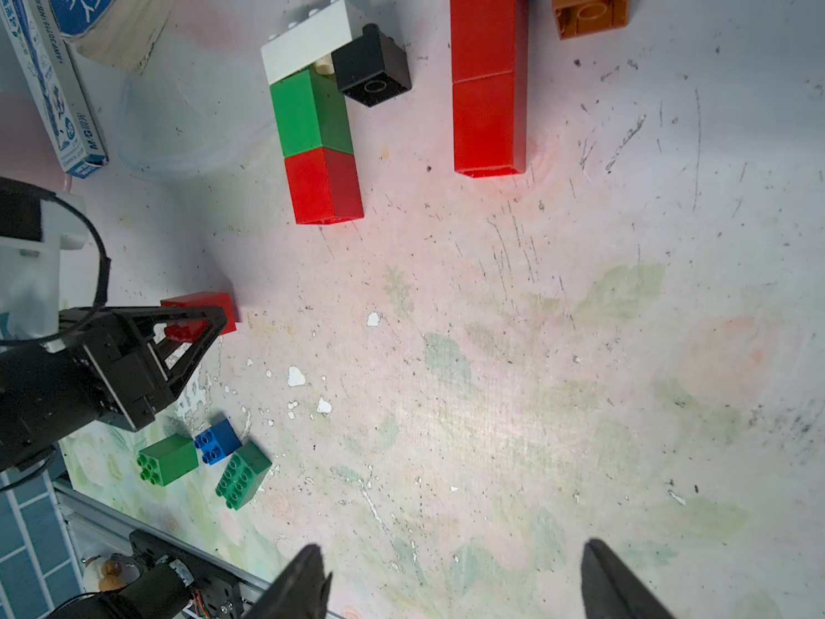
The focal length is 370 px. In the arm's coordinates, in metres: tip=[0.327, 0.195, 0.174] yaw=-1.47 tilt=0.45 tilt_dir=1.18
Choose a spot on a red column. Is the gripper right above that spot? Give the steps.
Red column: at (489, 86)
Going straight down, the gripper lands at: (546, 364)
Gap right in the picture: about -0.032 m
Gap up in the picture: about 0.141 m
Picture right, in the arm's axes = (cos(yaw), sin(yaw)) = (cos(-1.47), sin(-1.47)) = (0.101, -0.995)
Picture up, in the arm's axes = (-sin(yaw), cos(yaw)) = (0.995, 0.101)
Move = gap right * picture right + gap up * picture up = -0.032 * (0.101, -0.995) + 0.141 * (0.995, 0.101) = (0.137, 0.046) m
Goal = tip + move = (0.327, 0.195) + (0.137, 0.046) = (0.464, 0.241) m
Length of the move = sqrt(0.137^2 + 0.046^2) = 0.145 m
Lined up (within 0.02 m)? 0.145 >= 0.02, so no
